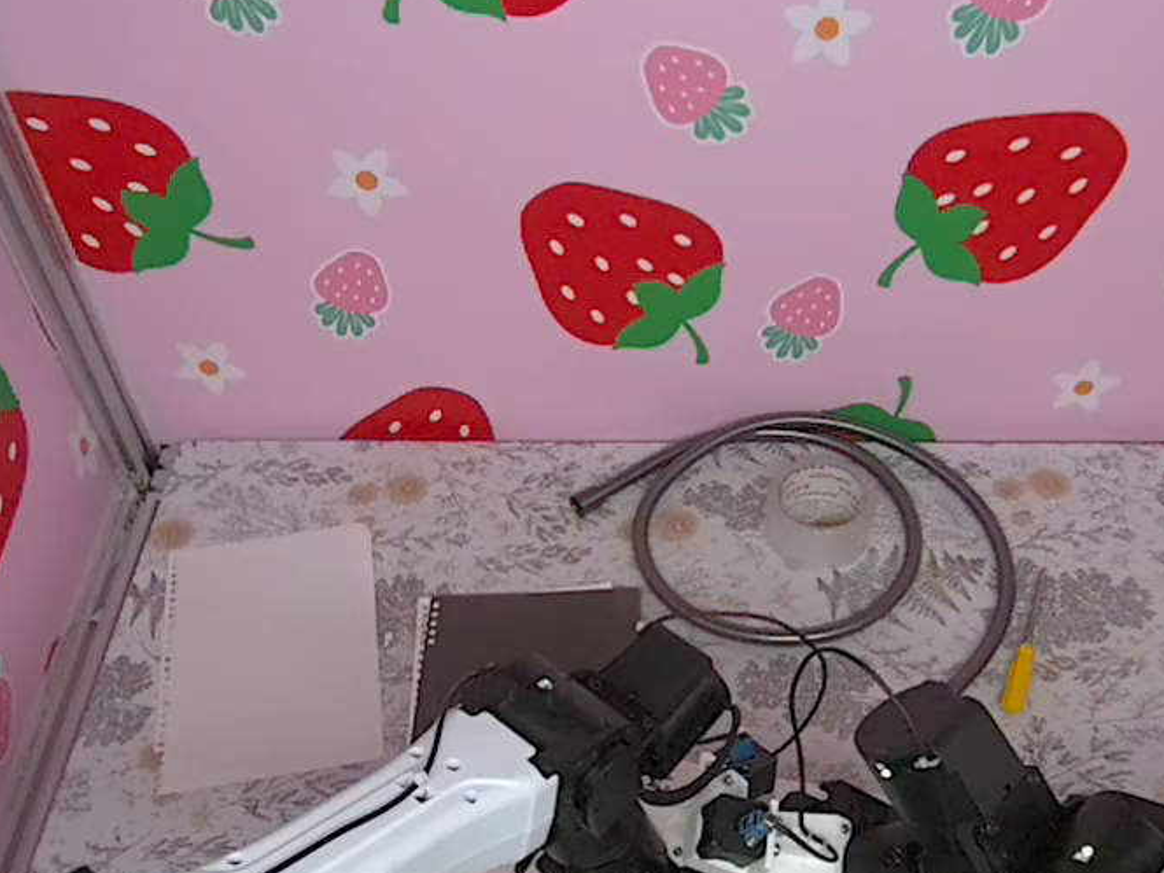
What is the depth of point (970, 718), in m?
0.622
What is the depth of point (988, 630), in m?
1.101
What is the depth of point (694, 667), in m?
0.677
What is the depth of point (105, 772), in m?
1.018
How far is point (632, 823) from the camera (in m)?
0.685
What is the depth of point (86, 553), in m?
1.214
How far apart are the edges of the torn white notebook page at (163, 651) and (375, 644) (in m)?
0.180
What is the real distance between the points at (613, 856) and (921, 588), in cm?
53.8
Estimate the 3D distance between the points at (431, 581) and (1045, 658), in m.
0.541
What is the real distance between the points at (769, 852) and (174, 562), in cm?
71.5
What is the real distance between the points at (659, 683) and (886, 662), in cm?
44.9
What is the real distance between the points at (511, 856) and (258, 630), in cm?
60.5
